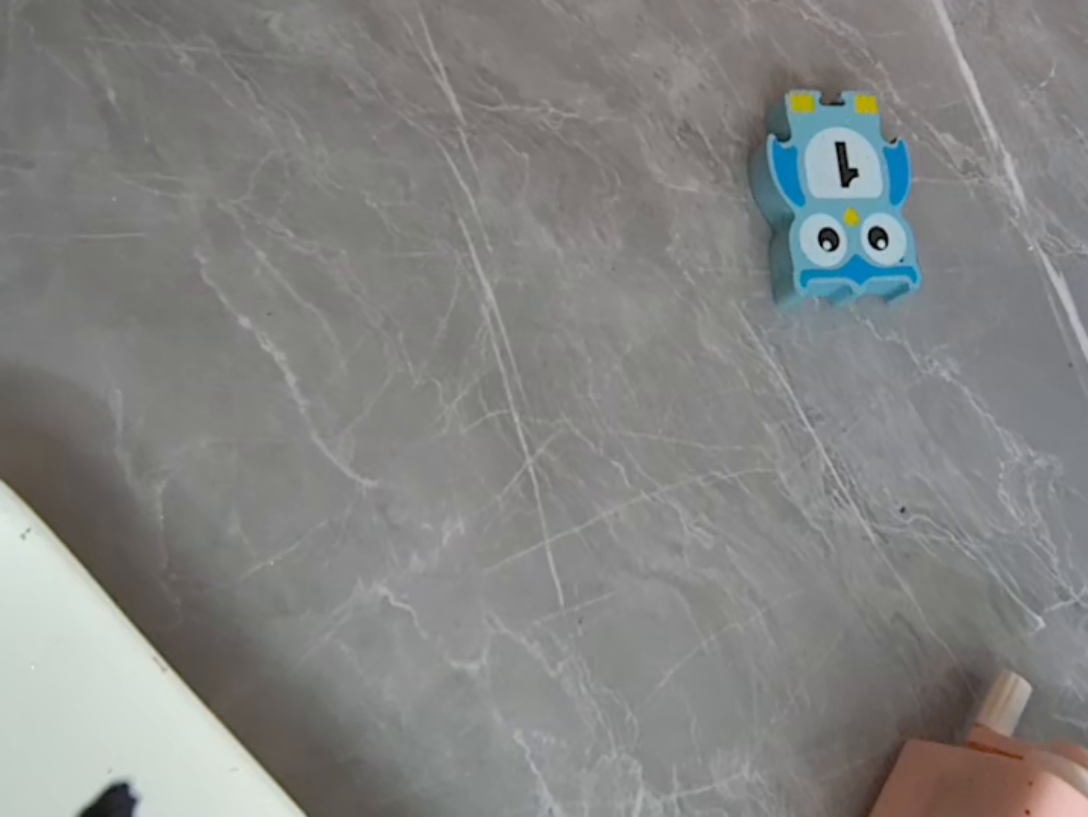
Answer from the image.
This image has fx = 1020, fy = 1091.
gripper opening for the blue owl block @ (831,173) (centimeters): 5.4
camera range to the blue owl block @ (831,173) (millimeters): 351
